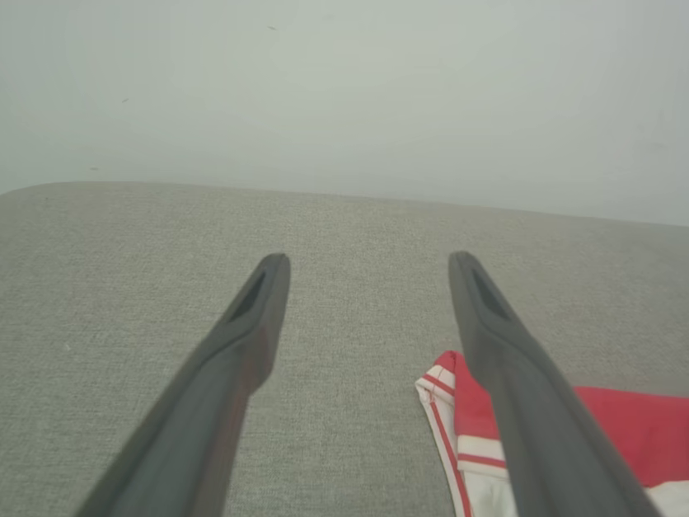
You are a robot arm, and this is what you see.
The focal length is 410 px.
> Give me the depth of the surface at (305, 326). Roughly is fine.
Approximately 30 centimeters.
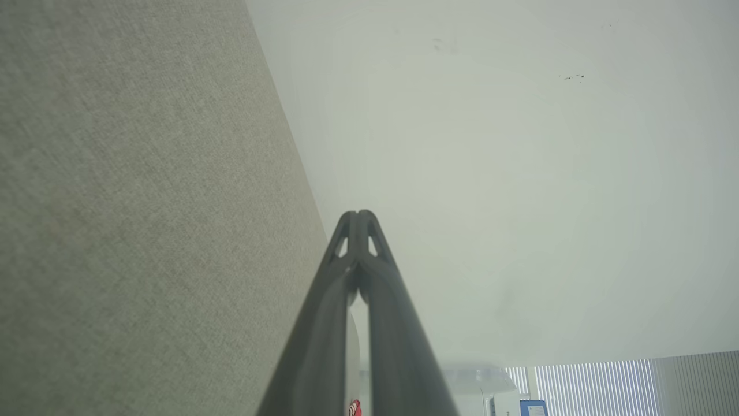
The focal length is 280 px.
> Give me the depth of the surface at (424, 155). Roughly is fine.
Approximately 64 centimeters.
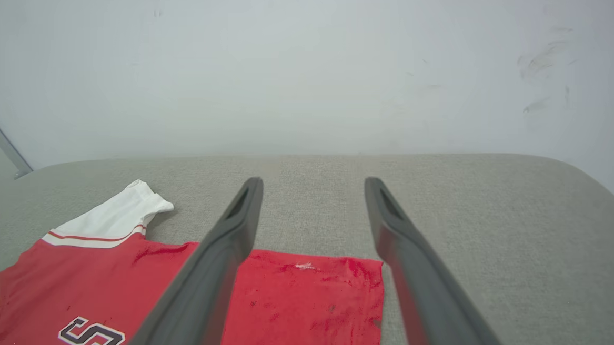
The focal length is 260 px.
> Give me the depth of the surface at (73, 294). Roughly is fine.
Approximately 26 centimeters.
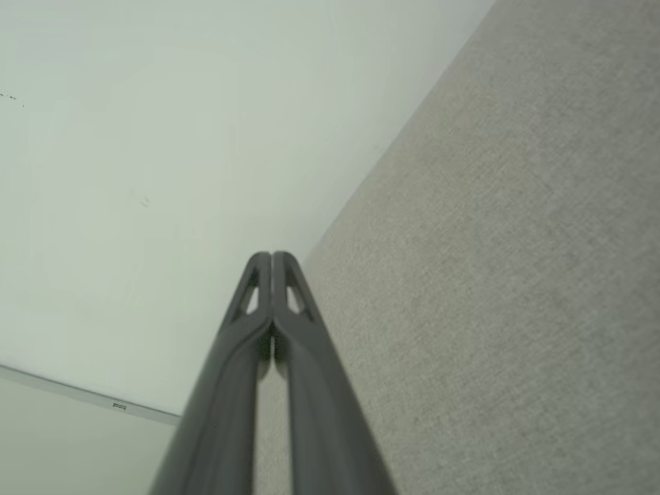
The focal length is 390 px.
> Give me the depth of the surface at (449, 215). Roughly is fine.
Approximately 28 centimeters.
